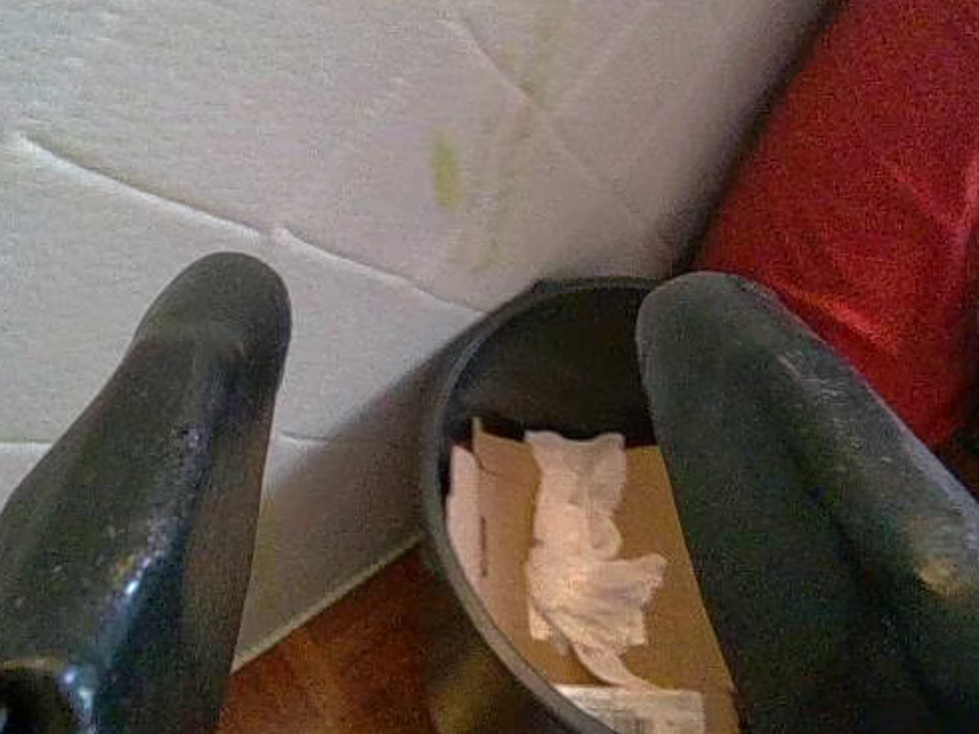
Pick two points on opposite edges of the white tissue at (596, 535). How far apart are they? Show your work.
Real size ≈ 15.1 cm
Endpoints: (596, 439), (596, 675)
Size in pixels = 675 - 439 = 236 px
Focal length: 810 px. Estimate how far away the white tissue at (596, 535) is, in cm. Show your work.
Depth = focal length * real size / size in pixels = 810 * 15.1 / 236 = 51.8 cm
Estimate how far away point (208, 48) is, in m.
0.252
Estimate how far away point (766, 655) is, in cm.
7.2
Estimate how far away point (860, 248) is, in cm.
48.8
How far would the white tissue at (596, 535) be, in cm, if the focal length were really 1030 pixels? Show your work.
Depth = focal length * real size / size in pixels = 1030 * 15.1 / 236 = 65.9 cm
